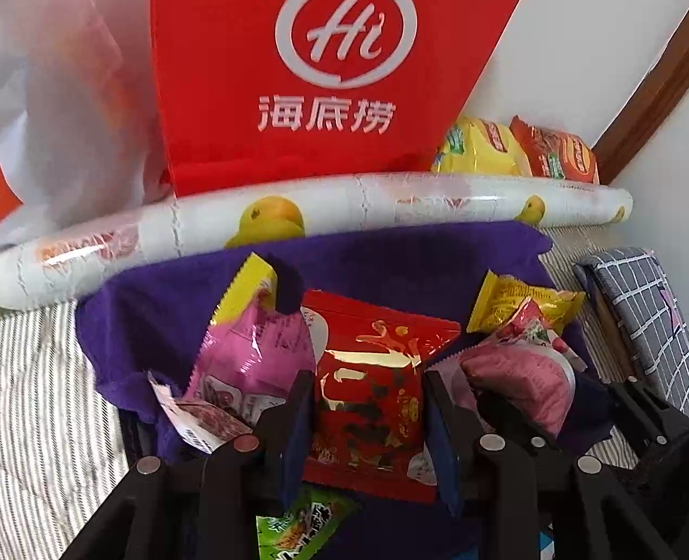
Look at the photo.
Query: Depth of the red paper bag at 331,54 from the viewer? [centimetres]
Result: Its depth is about 16.8 centimetres.
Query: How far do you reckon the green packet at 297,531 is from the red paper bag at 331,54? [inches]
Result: approx 9.9 inches
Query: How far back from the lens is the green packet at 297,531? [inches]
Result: I'd say 4.6 inches.
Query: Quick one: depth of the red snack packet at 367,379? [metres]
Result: Roughly 0.104 metres.
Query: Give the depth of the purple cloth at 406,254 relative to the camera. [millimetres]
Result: It's 247 millimetres away.
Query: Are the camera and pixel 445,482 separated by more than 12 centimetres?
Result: No.
